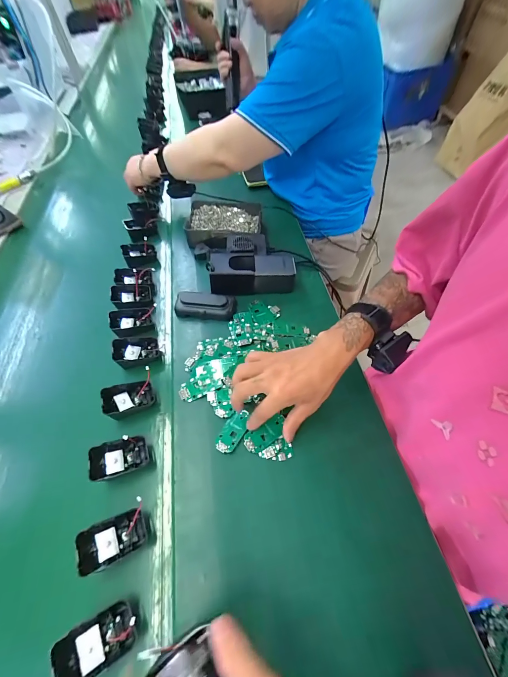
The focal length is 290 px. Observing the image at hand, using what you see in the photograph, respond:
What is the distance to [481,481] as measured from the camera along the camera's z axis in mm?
244

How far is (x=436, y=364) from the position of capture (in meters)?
0.287

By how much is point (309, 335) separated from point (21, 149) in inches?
48.27

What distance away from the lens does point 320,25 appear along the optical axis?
1.743ft

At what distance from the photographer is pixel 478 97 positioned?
1.851 metres

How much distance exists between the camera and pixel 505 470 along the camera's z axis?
21.9 centimetres

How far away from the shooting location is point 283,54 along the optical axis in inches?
20.56

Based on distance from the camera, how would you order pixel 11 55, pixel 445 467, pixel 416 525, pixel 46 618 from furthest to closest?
pixel 11 55 → pixel 46 618 → pixel 416 525 → pixel 445 467

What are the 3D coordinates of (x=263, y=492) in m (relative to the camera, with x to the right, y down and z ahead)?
(0.012, 0.208, 0.386)

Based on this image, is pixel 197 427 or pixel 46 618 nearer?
pixel 197 427

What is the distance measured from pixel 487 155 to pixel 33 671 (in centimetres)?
92.6

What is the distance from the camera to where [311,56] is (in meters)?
0.529

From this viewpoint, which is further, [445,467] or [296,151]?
[296,151]

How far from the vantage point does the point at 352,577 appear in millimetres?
324

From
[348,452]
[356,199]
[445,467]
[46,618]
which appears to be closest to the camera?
[445,467]

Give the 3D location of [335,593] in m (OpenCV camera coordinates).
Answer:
(0.090, 0.281, 0.315)

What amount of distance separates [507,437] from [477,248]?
0.543 ft

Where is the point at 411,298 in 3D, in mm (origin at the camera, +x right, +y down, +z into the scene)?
(217, -55, 394)

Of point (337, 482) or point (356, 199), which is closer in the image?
point (337, 482)

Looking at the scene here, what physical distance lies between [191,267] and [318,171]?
0.361 metres

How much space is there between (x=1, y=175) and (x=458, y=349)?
1.288 m

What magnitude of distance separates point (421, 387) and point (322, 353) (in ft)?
0.373

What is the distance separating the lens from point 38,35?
1085mm
